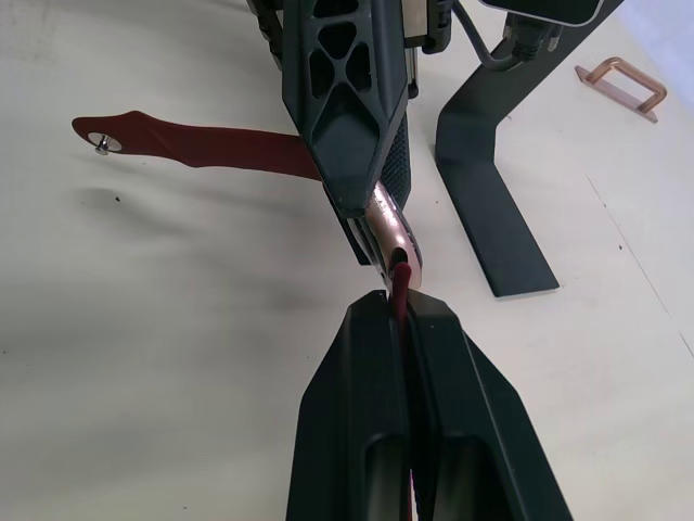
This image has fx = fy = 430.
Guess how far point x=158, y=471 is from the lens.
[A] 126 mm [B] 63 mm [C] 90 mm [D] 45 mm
A

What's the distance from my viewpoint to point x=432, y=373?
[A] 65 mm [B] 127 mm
A

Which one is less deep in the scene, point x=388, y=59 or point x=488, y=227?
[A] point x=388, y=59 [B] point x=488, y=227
A

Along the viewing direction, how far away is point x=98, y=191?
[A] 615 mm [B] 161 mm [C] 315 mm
B

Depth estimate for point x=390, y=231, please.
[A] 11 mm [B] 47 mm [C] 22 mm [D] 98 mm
D

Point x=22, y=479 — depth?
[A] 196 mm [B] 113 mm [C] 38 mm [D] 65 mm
B

